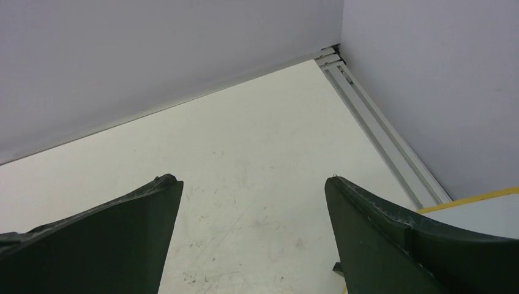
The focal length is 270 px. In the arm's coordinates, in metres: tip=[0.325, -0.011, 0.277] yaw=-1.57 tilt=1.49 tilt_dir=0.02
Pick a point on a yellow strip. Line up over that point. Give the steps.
Yellow strip: pixel (483, 196)
Spot straight below the gripper: (294, 272)
Gap right in the image ~ 0.175 m
Gap up in the image ~ 0.022 m
Image right, in the arm's axes = (cos(yaw), sin(yaw)) = (cos(-1.57), sin(-1.57)) = (0.001, -1.000)
Image up, in the arm's axes = (-sin(yaw), cos(yaw)) = (1.000, 0.001)
Move = gap right * image right + gap up * image up = 0.175 * (0.001, -1.000) + 0.022 * (1.000, 0.001) = (0.022, -0.175) m
Target = tip + move = (0.325, -0.011) + (0.022, -0.175) = (0.347, -0.186) m
Distance to move = sqrt(0.022**2 + (-0.175)**2) = 0.176 m
Lined up before the move (within 0.02 m)? 0.176 >= 0.02, so no
